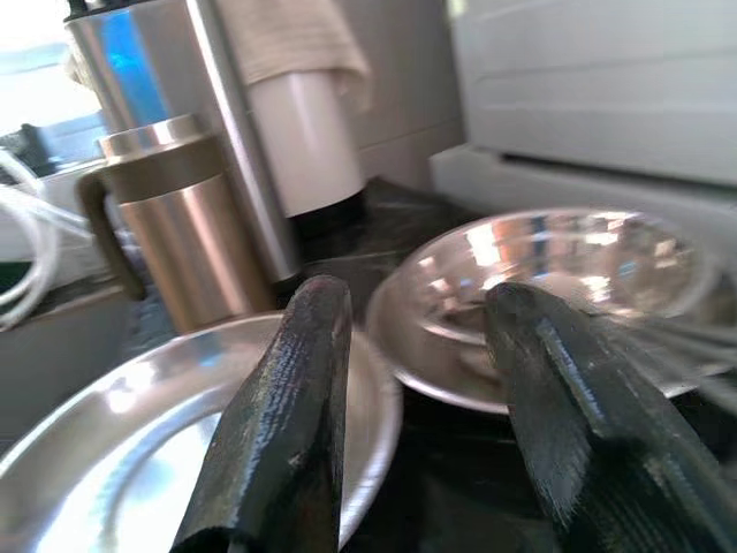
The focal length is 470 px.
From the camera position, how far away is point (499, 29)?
44.5 cm

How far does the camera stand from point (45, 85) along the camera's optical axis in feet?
1.84

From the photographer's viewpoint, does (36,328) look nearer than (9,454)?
No

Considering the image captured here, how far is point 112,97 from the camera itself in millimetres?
341

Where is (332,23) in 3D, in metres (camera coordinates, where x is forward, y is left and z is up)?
(0.458, 0.036, 0.247)

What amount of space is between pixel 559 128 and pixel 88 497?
1.443 ft

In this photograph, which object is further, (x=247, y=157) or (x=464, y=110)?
(x=464, y=110)

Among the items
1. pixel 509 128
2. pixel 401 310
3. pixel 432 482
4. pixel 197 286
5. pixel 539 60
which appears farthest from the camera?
pixel 509 128

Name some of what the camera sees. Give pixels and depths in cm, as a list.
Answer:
- steel dish (544, 256): 28.1 cm

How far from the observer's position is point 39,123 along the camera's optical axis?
21.76 inches

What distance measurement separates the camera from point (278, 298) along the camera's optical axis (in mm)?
376

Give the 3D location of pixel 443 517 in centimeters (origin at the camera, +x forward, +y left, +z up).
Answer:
(18.6, -3.1, -10.2)

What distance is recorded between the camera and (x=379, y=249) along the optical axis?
0.46 metres

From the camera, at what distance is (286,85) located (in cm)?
46.7

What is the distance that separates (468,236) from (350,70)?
273 millimetres

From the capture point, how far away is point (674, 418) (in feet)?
0.19

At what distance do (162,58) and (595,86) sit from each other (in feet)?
1.10

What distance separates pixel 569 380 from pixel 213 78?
1.164 ft
